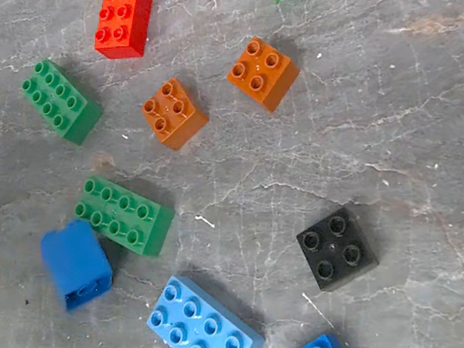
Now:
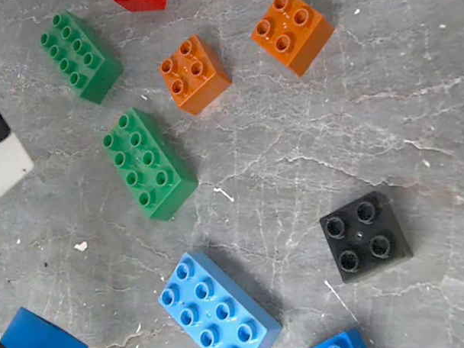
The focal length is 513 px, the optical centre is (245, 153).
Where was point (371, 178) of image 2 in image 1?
[339, 199]
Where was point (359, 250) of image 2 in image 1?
[333, 260]
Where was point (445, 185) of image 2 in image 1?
[402, 201]
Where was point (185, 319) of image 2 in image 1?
[174, 338]
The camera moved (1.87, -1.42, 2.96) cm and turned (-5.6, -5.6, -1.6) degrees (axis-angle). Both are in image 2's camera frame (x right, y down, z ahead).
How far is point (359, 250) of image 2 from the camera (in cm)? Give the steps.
Same point in image 1: (333, 260)
Lens distortion: small, but non-square pixels can throw off triangulation
Estimated depth ≈ 24.2 cm
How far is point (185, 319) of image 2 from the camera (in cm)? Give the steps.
Same point in image 1: (174, 338)
Lens distortion: small, but non-square pixels can throw off triangulation
Estimated depth ≈ 27.9 cm
